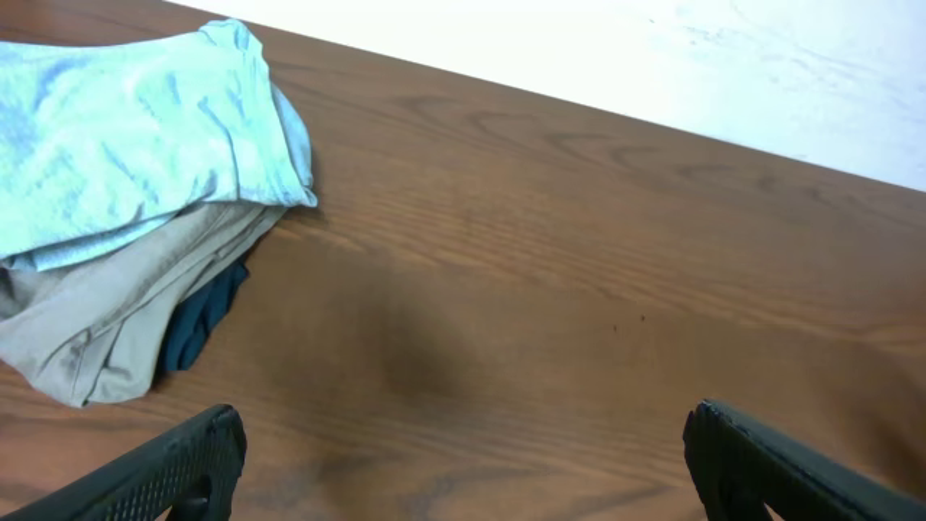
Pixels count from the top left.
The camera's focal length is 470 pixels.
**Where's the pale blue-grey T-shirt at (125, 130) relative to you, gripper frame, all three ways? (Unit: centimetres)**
left: 23.1 cm / up: 1.3 cm / forward: 24.9 cm

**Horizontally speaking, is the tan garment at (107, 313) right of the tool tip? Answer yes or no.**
no

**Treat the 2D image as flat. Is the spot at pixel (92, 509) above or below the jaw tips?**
below

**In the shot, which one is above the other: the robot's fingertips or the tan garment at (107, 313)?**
the tan garment at (107, 313)

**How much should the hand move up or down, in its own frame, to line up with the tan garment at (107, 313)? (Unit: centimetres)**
down: 9.5 cm

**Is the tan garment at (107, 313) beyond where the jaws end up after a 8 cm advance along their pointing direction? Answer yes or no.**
yes

